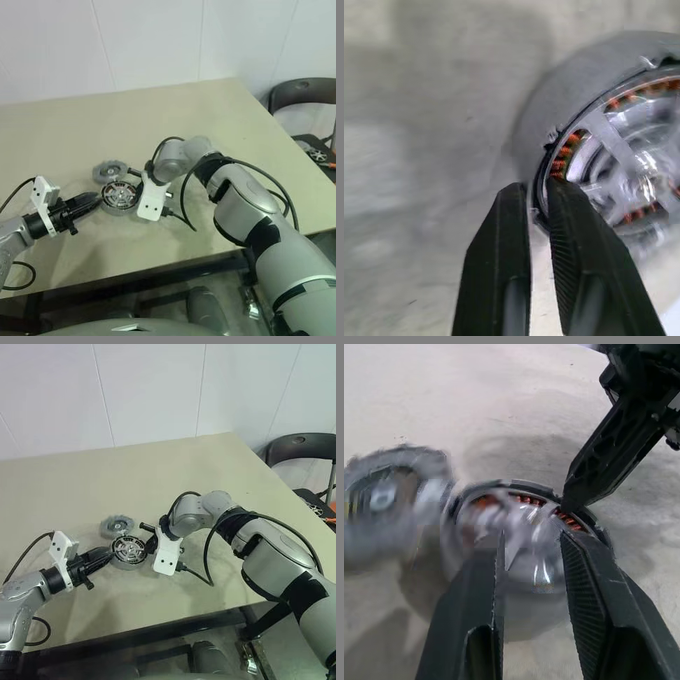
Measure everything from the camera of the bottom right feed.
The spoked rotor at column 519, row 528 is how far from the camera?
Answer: 13.9 cm
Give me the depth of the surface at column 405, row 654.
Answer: 11.6 cm
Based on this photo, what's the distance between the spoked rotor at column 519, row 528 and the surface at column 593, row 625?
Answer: 7.7 cm
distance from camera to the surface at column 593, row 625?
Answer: 6.6 cm
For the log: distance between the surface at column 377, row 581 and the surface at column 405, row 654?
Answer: 3.8 cm
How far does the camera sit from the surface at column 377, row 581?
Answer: 13.4 cm
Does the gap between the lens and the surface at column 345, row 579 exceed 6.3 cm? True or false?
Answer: True
